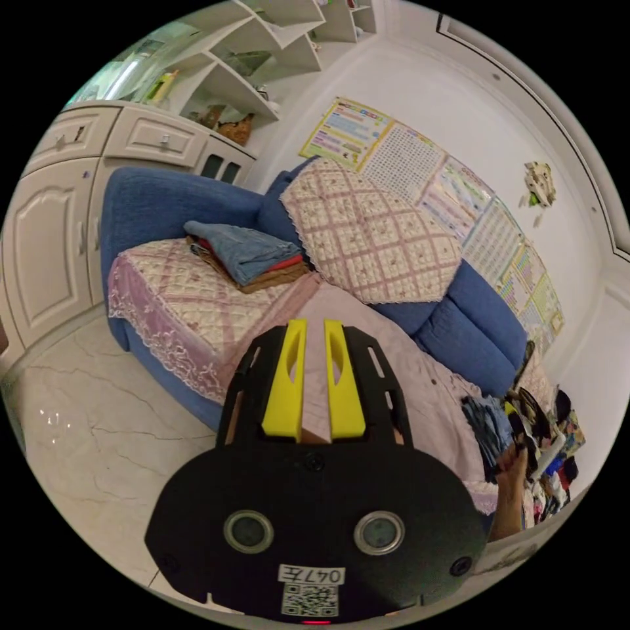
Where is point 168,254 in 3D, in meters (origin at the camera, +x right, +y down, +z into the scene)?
(-0.478, -0.211, 0.455)

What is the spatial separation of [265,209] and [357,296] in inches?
28.32

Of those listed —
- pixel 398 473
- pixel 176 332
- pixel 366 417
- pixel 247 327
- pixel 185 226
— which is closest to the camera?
pixel 398 473

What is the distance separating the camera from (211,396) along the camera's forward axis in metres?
0.356

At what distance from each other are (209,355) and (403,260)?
37.83 inches

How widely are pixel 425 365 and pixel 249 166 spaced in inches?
71.95

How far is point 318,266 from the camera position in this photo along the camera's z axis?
0.947m

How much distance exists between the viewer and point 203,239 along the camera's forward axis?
0.535 metres

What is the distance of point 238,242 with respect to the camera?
1.871 ft

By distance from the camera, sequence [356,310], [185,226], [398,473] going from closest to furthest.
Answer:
1. [398,473]
2. [185,226]
3. [356,310]

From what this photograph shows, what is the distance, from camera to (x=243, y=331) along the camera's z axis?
16.90 inches

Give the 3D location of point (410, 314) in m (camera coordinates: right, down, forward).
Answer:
(0.525, -0.039, 0.976)

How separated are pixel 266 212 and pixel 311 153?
2.824 feet

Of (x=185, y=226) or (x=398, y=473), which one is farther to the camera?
(x=185, y=226)

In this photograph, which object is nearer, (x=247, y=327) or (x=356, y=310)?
(x=247, y=327)

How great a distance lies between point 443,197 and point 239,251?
61.41 inches

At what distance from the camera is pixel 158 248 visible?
441 mm

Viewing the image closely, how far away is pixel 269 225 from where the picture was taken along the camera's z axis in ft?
3.027

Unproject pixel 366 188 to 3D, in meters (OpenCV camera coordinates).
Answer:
(0.280, -0.765, 0.887)

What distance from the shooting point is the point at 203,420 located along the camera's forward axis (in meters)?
0.606

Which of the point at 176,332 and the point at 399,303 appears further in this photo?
the point at 399,303

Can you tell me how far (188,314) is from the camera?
38.0 cm

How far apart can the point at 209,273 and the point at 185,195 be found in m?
0.320
